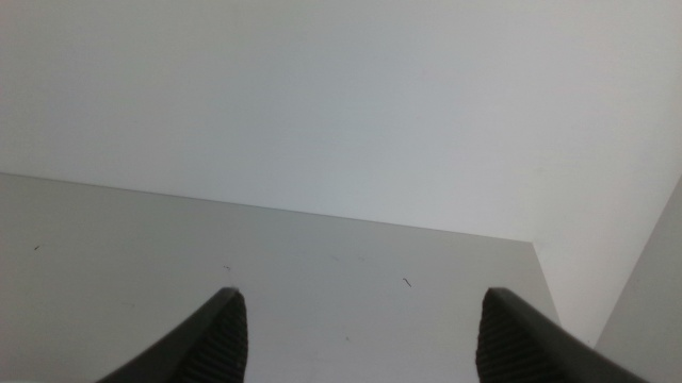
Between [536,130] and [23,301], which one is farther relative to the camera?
[536,130]

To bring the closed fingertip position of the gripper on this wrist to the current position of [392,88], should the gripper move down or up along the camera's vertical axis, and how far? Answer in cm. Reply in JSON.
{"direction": "up", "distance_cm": 15.7}

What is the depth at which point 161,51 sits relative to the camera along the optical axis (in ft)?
1.919

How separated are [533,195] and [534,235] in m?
0.065

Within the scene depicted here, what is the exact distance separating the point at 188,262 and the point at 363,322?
0.221 meters

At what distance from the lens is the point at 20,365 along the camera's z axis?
1.424 ft

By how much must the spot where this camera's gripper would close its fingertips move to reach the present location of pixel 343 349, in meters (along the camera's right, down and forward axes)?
(0.002, 0.121, 0.356)

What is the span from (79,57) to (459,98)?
470mm

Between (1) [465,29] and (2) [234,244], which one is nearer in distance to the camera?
(1) [465,29]

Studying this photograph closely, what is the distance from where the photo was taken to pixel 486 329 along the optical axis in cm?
11.3

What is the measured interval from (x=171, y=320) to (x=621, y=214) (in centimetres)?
55.7

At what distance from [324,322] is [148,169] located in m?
0.349

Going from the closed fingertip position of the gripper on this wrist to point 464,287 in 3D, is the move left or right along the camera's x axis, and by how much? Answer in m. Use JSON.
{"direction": "right", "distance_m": 0.146}

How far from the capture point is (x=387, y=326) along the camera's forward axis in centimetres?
50.6

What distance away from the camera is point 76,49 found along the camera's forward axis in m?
0.597

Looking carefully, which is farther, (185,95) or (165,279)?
(185,95)

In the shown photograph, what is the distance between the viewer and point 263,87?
0.592m

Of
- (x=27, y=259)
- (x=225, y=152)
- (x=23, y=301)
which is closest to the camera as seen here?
(x=23, y=301)

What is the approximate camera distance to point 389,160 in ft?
2.034

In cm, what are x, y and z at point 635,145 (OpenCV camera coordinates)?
(35.5, -5.7, 56.9)

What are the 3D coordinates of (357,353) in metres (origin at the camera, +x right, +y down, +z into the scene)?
(0.023, 0.157, 0.473)

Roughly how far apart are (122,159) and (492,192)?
0.506 metres

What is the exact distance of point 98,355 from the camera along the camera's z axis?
0.450 meters

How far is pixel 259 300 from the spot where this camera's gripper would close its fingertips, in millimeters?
425

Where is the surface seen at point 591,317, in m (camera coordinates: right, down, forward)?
(0.381, 0.183, 0.714)

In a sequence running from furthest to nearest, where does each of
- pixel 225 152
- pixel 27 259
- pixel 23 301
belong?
pixel 225 152
pixel 27 259
pixel 23 301

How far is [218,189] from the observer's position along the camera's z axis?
0.680 metres
